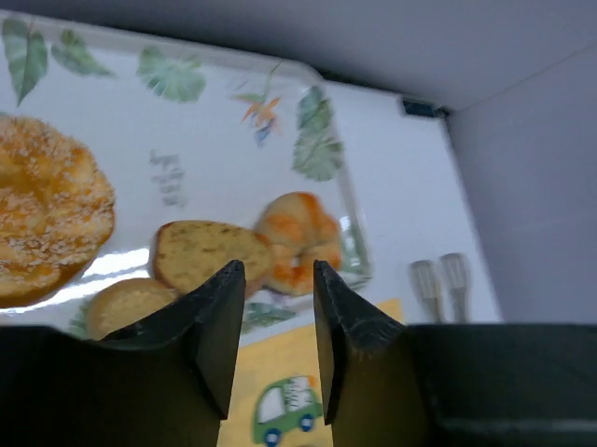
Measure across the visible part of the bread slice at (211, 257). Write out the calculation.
Real size ≈ 9.7 cm
Endpoints: (154, 254), (272, 262)
Size in the image = sqrt((272 - 154)^2 + (262 - 254)^2) = 118 px
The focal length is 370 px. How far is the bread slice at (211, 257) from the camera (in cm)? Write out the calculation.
Depth = focal length * real size / size in the image = 370 * 9.7 / 118 = 30.4 cm
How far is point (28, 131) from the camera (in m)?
0.210
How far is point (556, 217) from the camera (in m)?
0.595
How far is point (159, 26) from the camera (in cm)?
38.1
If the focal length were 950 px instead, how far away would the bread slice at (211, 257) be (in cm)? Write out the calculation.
Depth = focal length * real size / size in the image = 950 * 9.7 / 118 = 78.1 cm
